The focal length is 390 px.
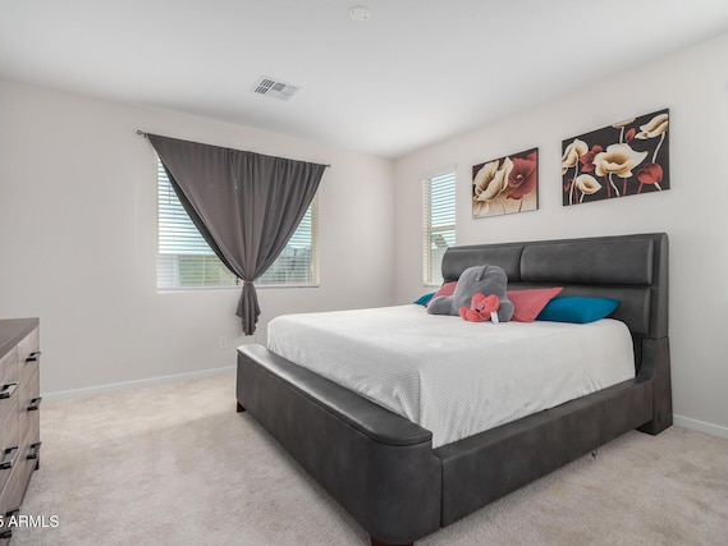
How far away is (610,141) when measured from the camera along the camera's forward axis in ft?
9.57

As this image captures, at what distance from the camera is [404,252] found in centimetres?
502

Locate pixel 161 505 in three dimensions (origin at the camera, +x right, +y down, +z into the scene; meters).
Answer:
(-0.90, 1.04, 1.79)

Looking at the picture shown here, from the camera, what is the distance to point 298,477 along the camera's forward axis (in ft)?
6.54

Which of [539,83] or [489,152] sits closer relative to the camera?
[539,83]

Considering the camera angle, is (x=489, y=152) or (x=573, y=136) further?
(x=489, y=152)

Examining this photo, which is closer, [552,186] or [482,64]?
[482,64]

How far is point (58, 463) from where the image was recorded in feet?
7.21

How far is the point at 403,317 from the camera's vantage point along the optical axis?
2849 millimetres

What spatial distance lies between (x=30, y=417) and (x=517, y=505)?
2.29 metres

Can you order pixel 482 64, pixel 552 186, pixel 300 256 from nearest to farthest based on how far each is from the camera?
pixel 482 64
pixel 552 186
pixel 300 256

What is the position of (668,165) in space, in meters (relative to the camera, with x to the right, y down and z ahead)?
(2.08, -0.74, 2.61)

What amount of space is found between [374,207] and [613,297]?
3006 mm

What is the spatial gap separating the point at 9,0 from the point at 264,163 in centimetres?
214

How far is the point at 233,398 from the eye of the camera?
3.25 m

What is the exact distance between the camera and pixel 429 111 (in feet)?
11.8

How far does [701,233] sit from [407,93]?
233cm

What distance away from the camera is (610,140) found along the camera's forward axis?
292 centimetres

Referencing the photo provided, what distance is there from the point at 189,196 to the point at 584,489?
368cm

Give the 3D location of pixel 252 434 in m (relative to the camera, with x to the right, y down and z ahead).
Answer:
(-0.70, 1.02, 2.52)

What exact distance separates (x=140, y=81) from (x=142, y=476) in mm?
2767

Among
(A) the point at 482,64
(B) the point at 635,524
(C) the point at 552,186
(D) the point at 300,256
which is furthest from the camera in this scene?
(D) the point at 300,256

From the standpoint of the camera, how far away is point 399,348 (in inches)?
68.6
